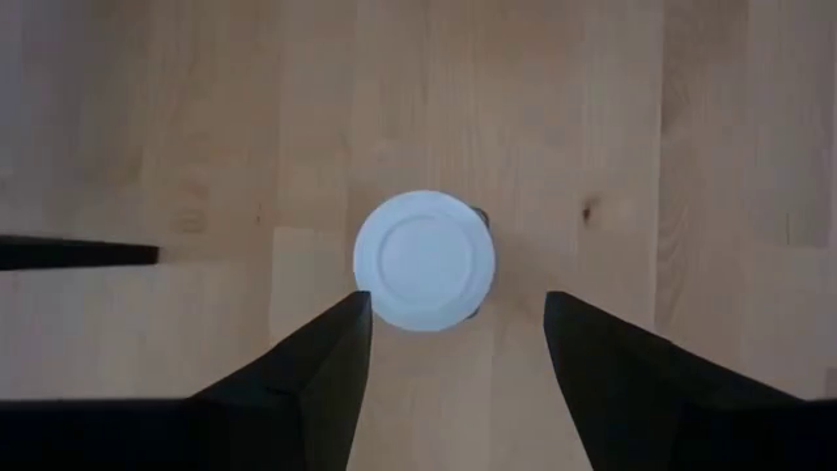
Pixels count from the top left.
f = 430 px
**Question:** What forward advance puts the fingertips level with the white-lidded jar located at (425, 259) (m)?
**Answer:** 0.024 m

